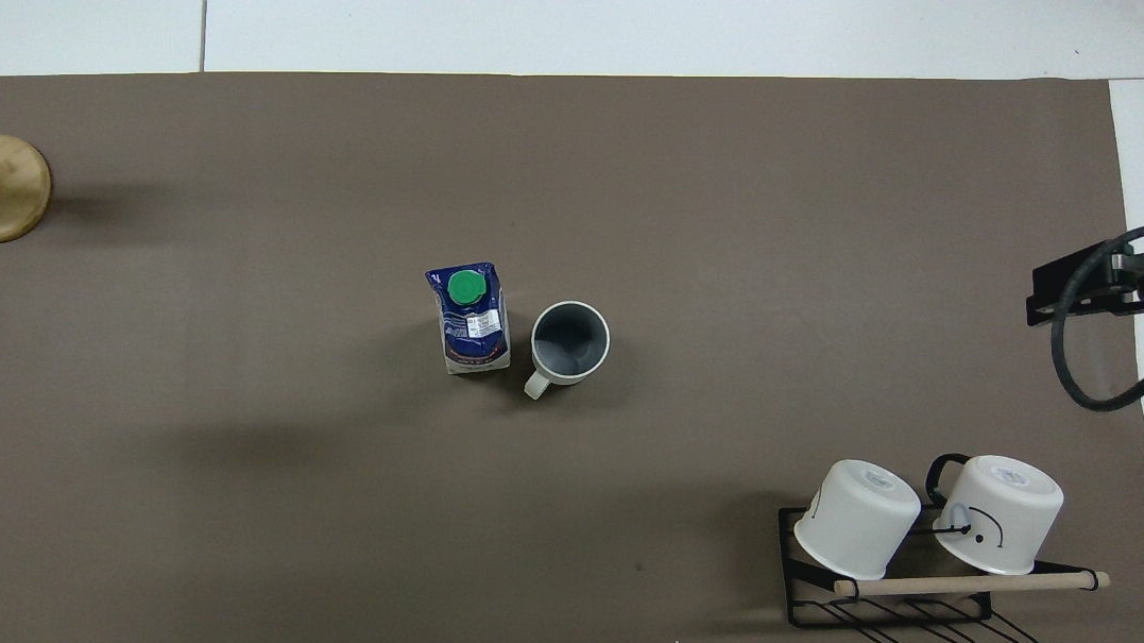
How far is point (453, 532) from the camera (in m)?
0.842
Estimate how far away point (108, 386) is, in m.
0.850
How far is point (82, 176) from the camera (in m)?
0.884
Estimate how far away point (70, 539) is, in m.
0.839
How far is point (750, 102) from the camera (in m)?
0.891
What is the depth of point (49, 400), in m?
0.849
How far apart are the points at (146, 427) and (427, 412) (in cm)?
32.7
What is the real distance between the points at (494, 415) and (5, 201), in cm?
64.1
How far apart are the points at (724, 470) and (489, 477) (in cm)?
27.4
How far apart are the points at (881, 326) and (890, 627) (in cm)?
34.3
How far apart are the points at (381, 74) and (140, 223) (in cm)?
34.4
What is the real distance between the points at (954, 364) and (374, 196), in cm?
71.6
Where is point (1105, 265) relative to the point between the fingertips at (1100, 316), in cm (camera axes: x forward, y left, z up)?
-9.1, 7.3, 2.0
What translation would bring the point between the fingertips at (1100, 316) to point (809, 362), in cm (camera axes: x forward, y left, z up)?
35.0, 5.4, -2.3
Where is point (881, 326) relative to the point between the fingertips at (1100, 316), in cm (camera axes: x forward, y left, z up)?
35.7, -3.3, 2.0
